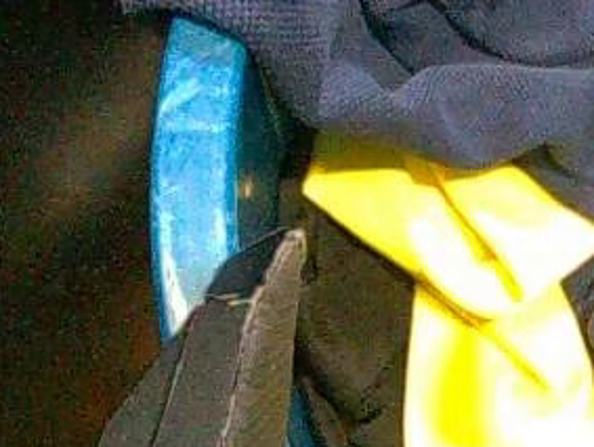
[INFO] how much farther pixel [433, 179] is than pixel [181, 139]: 2.3 inches.
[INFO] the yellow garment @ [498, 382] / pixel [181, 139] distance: 3.5 inches.
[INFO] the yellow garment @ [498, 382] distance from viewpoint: 6.9 inches.
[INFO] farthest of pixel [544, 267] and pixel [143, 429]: Pixel [544, 267].
